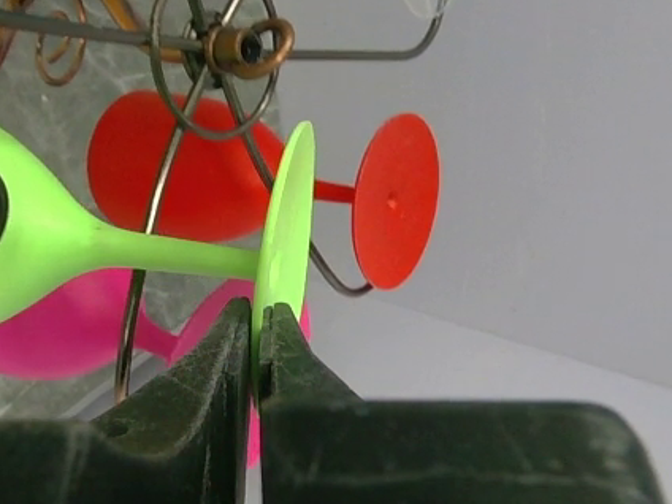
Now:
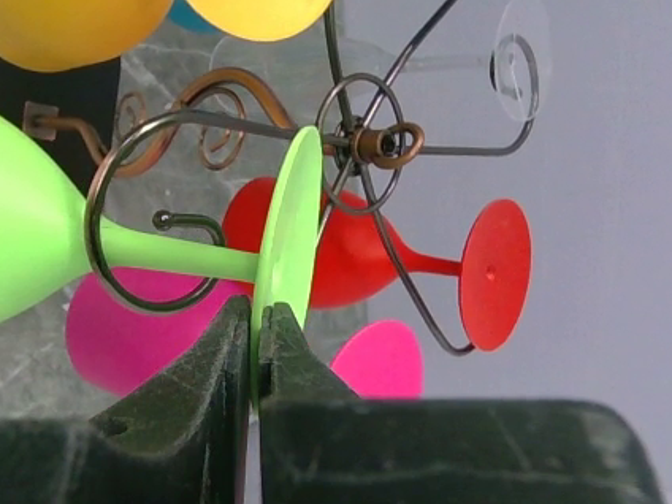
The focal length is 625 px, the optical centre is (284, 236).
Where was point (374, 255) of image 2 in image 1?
[255, 184]
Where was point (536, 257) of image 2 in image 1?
[455, 151]
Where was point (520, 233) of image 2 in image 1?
[427, 153]
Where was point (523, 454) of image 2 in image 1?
on the gripper
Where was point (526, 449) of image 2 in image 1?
on the gripper
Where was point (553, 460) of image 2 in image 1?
on the gripper
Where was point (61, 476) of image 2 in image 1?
on the gripper
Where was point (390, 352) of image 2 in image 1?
hidden
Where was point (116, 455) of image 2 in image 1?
on the gripper
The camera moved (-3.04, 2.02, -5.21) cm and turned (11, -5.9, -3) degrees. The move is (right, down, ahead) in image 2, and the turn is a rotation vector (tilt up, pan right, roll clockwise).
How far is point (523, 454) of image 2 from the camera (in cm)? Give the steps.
In image 1: it moves with the camera, so can't triangulate
Depth ≈ 3.4 cm
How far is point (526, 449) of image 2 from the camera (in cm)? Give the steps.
In image 1: it moves with the camera, so can't triangulate
Depth ≈ 3.4 cm
